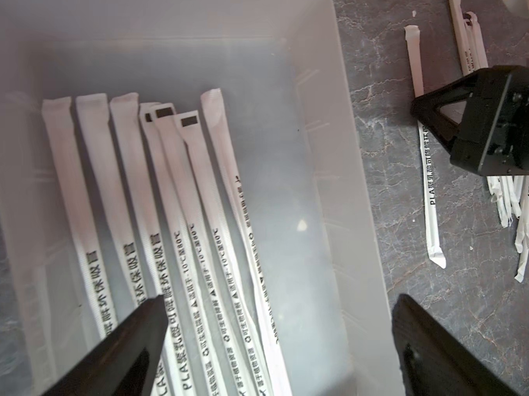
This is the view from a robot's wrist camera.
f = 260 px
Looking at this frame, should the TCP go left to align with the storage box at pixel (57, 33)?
Yes
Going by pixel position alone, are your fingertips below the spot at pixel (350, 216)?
Yes
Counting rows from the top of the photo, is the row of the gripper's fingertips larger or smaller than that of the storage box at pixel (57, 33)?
Larger
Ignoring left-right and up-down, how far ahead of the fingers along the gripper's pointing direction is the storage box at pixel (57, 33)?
4 in
